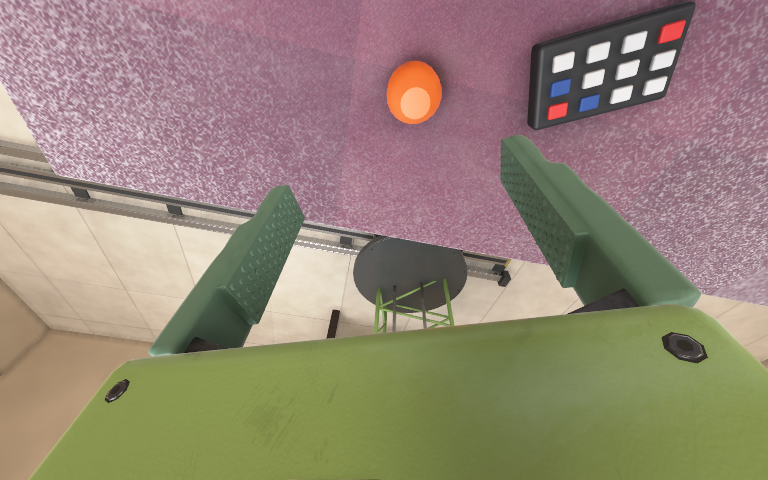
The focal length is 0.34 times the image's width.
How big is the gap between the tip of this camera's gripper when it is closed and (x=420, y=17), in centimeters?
21.6

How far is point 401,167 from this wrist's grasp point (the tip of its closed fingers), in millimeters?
225

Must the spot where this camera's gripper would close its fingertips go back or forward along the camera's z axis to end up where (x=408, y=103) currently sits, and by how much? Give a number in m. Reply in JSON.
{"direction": "forward", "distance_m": 0.120}

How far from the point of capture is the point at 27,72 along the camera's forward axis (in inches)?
12.03

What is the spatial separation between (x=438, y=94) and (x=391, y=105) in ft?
0.154

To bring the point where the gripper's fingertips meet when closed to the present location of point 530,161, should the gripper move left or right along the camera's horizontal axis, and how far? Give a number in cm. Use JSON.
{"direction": "right", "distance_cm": 5.1}

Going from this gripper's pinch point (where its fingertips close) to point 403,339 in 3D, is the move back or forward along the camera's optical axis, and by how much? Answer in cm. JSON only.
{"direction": "back", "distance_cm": 9.5}

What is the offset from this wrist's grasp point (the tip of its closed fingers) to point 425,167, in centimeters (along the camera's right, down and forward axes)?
(4.8, -6.3, 21.4)

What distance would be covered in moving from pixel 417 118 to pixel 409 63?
0.055m

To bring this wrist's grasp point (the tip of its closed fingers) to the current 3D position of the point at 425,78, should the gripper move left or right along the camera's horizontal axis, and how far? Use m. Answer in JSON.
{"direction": "right", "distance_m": 0.034}

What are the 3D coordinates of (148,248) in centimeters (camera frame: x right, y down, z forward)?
(-127.8, 4.6, 153.3)

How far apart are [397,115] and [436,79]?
0.160 feet

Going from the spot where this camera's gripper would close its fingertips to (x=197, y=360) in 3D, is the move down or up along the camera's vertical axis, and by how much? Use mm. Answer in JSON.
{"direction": "down", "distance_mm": 53}

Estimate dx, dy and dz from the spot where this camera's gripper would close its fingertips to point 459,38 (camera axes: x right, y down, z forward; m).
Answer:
(0.068, -0.165, 0.128)

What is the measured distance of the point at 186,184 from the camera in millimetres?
387

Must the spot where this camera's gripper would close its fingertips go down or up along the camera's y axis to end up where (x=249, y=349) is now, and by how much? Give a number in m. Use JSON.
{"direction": "down", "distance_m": 0.050}

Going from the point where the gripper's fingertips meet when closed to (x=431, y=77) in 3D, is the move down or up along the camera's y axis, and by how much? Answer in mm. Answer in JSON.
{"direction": "up", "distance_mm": 124}

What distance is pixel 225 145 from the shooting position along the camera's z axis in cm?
35.0

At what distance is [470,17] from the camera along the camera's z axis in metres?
0.261

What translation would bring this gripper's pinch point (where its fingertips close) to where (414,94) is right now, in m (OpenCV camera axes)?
(0.024, -0.104, 0.115)
